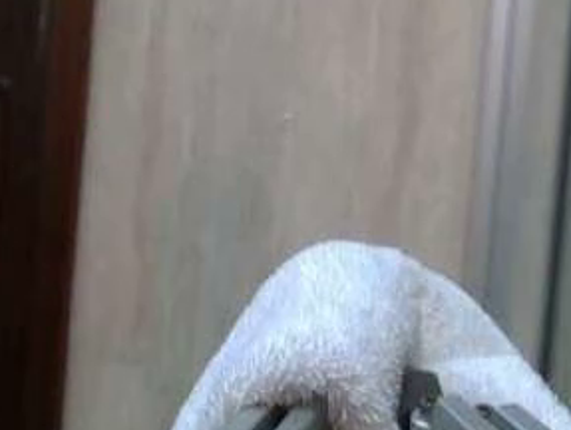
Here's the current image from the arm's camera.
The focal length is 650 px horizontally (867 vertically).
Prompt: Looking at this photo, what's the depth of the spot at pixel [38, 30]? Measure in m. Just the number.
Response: 1.020

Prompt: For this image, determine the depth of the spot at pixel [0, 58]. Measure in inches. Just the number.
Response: 40.8

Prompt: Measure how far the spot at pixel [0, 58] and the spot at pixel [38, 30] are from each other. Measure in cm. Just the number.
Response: 7.1

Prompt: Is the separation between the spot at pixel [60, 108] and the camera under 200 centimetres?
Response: yes

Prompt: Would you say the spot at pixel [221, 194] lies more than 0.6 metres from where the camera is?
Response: yes

